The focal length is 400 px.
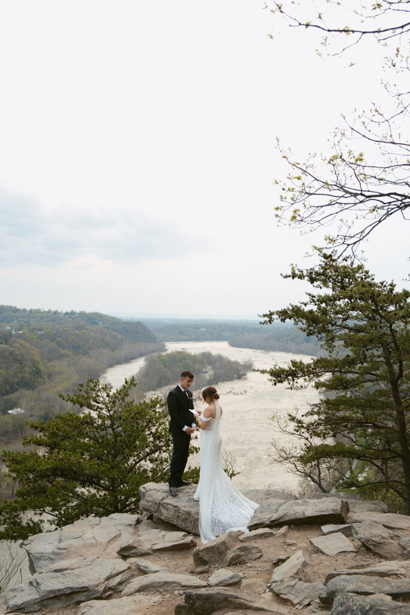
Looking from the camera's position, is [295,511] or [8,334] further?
[8,334]

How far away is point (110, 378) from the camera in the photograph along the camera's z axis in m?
54.0

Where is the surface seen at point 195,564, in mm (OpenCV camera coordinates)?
(-97, 2763, 4254)

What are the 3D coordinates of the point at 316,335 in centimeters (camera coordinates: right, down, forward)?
(234, 59, 830)

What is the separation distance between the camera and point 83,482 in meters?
10.2

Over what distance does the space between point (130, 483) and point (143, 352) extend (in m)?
70.7

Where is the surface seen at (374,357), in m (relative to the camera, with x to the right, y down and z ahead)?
(3.48, 1.03, 8.13)

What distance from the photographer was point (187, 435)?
18.6 feet

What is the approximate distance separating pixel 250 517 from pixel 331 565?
1.72m

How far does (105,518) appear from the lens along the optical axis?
247 inches

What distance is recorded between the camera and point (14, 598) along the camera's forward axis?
3924 mm

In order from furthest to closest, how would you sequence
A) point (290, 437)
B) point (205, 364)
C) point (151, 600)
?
point (205, 364)
point (290, 437)
point (151, 600)

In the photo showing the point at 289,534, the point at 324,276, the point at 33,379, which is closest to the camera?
the point at 289,534

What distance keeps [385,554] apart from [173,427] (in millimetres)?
2852

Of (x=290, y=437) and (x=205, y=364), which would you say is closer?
(x=290, y=437)

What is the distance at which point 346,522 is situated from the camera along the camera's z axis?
4.92 m

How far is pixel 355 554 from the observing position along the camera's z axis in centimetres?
399

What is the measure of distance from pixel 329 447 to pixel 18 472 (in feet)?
23.8

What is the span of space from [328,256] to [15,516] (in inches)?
375

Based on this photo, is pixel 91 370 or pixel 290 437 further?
pixel 91 370

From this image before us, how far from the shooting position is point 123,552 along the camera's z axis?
4.90m

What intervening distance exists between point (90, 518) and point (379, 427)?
583 cm

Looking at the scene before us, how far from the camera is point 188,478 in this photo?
9.94 meters
